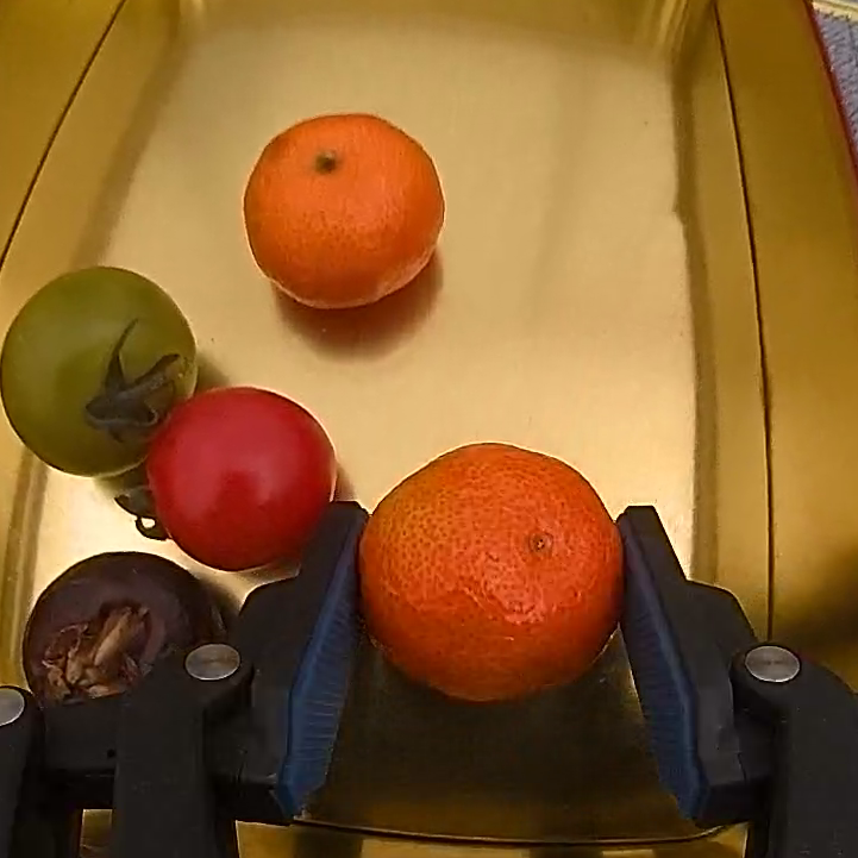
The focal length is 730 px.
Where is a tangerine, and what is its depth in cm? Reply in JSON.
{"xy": [488, 559], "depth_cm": 9.4}
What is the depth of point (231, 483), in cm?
10.6
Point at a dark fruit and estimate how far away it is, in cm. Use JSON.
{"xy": [112, 614], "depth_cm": 9.9}
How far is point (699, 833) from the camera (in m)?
0.110
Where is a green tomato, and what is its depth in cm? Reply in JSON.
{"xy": [99, 356], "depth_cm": 10.7}
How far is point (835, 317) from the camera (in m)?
0.116
